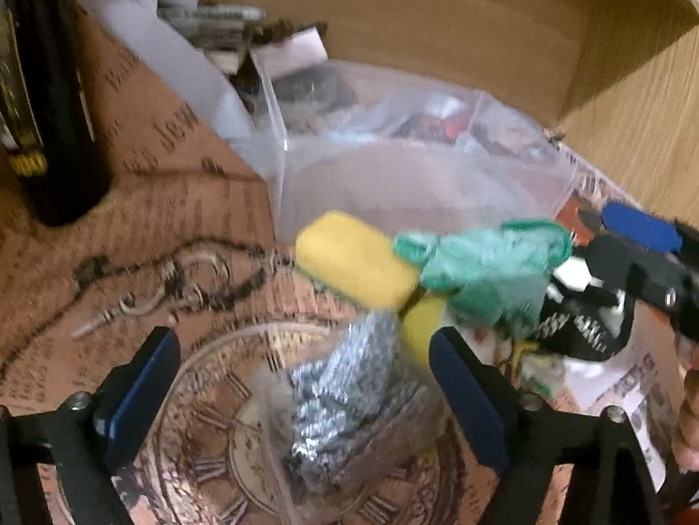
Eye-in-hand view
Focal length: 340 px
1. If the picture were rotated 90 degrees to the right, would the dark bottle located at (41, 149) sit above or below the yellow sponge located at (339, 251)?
above
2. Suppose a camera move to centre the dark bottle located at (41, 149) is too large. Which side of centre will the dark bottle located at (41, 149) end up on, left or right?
right
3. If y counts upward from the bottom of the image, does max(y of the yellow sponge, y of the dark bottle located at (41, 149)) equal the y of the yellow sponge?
no
